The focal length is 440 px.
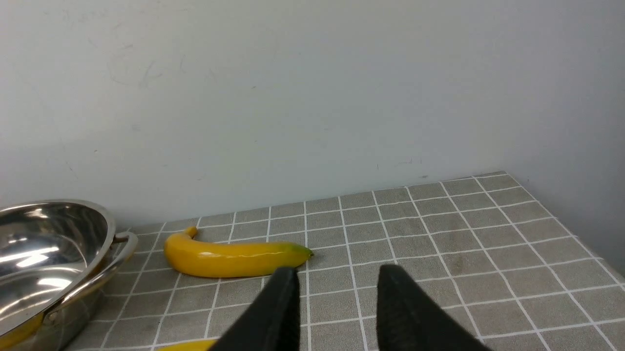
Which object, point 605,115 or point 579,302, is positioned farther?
point 605,115

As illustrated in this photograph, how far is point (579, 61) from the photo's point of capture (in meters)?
0.582

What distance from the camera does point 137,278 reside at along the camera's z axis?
521mm

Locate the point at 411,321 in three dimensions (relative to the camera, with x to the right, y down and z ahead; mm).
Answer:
(17, 27, 86)

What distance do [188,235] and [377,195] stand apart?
265 mm

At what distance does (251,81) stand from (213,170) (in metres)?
0.138

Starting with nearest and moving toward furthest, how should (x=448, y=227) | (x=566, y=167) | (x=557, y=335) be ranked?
1. (x=557, y=335)
2. (x=448, y=227)
3. (x=566, y=167)

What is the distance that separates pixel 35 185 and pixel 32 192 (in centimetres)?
1.3

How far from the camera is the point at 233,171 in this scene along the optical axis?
0.615 meters

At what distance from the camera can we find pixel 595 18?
0.557 metres

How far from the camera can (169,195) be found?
0.623m

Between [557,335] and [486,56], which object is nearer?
[557,335]

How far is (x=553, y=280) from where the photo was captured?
0.431 m

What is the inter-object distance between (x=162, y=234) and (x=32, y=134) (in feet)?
0.666

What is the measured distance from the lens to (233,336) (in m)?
0.082

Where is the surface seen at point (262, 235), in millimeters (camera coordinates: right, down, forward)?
(-76, 67, 574)

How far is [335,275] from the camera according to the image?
18.90 inches
